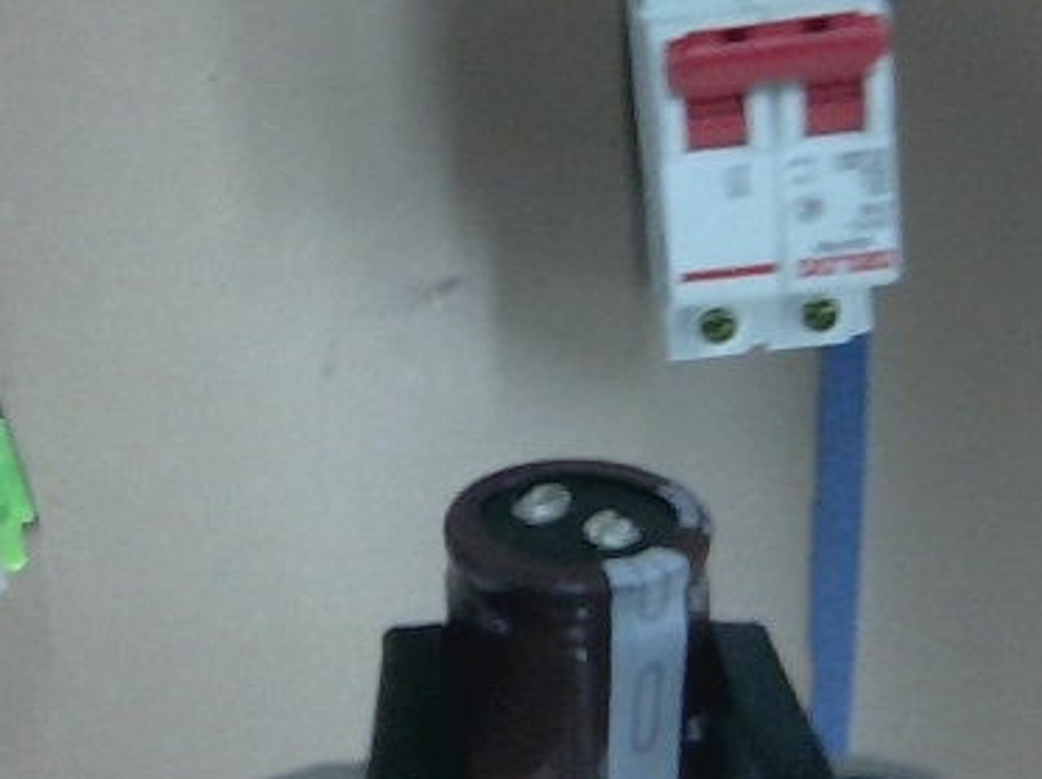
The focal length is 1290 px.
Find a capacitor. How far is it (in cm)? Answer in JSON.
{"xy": [579, 629], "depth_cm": 13.4}
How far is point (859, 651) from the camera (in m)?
0.282
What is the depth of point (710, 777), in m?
0.152
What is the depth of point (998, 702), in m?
0.284
